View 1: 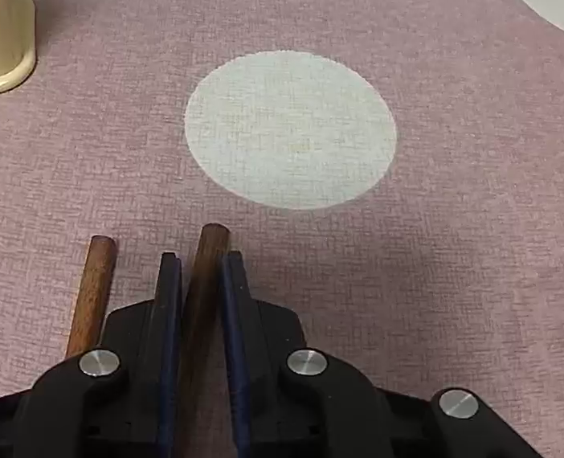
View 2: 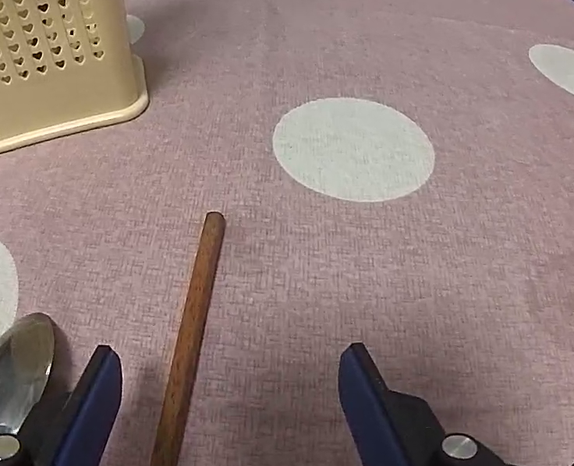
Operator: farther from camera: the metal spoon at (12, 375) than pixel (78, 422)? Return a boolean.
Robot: True
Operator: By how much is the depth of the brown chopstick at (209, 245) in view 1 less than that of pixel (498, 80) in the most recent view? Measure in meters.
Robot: 0.110 meters
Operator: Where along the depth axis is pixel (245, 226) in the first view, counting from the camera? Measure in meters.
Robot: About 0.143 meters
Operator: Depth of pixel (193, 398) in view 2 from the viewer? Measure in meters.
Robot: About 0.136 meters
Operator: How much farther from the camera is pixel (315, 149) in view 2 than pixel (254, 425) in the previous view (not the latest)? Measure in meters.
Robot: 0.133 meters
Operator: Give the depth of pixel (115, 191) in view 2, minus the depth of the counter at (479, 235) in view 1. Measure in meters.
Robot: 0.043 meters
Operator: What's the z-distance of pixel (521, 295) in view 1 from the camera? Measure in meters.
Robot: About 0.138 meters
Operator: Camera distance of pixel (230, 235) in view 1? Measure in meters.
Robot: About 0.141 meters
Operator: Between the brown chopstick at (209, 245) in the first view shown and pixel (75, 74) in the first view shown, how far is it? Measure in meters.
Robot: About 0.090 meters
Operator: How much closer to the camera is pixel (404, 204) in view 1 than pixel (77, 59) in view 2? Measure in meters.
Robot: 0.039 meters
